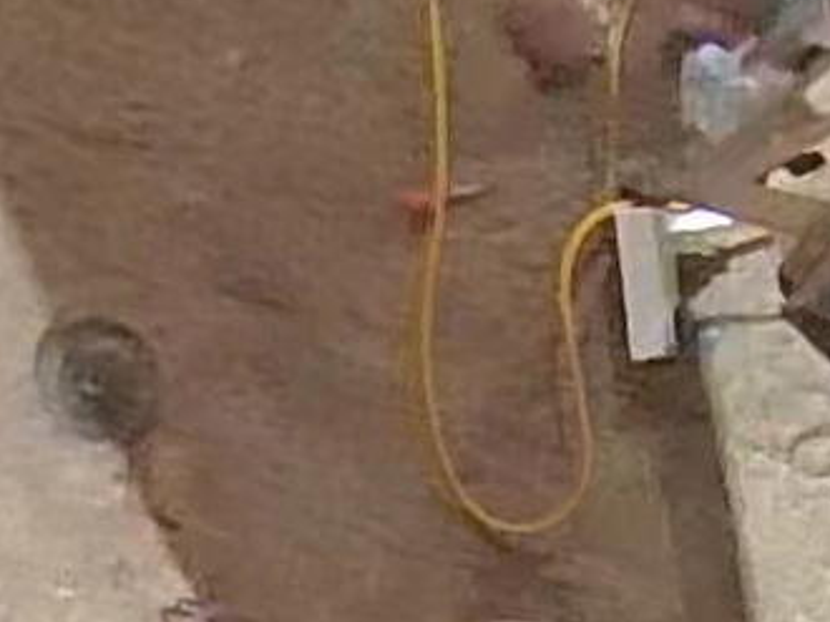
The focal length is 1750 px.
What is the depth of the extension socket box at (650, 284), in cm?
118.2
